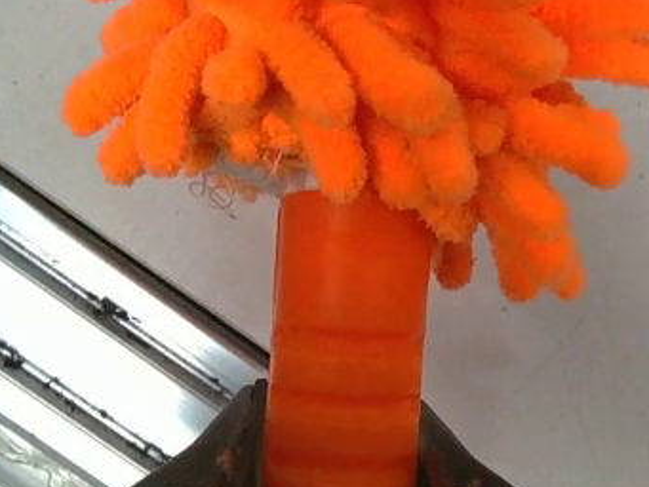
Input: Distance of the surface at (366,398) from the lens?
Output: roughly 11.1 centimeters
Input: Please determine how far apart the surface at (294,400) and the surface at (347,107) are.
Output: roughly 4.4 centimeters
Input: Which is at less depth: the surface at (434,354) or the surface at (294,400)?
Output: the surface at (294,400)
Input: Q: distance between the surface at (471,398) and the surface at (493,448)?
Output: roughly 1.8 centimeters
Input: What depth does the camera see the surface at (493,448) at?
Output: roughly 23.8 centimeters
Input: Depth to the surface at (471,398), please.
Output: roughly 23.8 centimeters
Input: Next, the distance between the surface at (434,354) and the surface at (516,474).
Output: roughly 4.8 centimeters
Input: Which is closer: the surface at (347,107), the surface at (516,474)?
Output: the surface at (347,107)
